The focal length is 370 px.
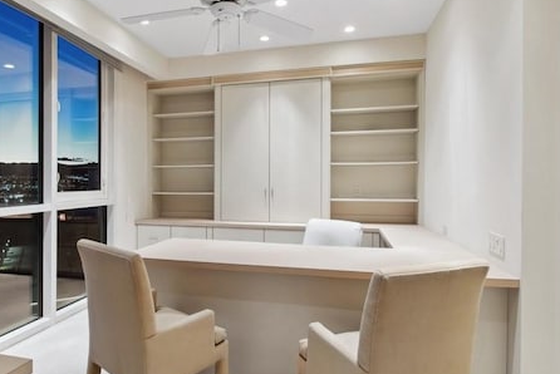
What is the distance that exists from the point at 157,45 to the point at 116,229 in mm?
2136

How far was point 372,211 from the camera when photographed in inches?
173

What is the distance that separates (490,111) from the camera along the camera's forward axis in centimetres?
225

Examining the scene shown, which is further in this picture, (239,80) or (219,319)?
(239,80)

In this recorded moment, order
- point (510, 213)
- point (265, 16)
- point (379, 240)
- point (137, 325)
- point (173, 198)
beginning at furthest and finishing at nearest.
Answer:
point (173, 198) → point (379, 240) → point (265, 16) → point (510, 213) → point (137, 325)

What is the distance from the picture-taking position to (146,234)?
431cm

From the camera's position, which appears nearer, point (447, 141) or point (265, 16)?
point (265, 16)

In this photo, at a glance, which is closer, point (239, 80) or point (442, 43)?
point (442, 43)

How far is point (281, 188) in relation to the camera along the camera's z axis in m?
4.27

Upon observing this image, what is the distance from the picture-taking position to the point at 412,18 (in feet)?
11.6

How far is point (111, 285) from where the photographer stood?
5.32 feet

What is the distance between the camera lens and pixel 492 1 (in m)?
2.23

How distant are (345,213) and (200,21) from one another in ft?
8.64

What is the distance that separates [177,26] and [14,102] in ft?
5.35

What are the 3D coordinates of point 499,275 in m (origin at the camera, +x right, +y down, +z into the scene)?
(1.08, 0.44, 1.93)

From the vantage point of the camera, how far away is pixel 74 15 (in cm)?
286

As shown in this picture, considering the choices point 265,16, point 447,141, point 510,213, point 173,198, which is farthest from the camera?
point 173,198

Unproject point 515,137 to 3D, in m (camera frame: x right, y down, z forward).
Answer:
(1.15, -0.24, 1.93)

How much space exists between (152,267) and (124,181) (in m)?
2.17

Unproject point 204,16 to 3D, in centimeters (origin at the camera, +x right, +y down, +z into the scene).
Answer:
(-72, -159, 338)

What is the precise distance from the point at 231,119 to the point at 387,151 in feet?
6.14

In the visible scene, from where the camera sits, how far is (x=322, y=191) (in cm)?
417

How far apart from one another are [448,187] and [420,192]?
105cm
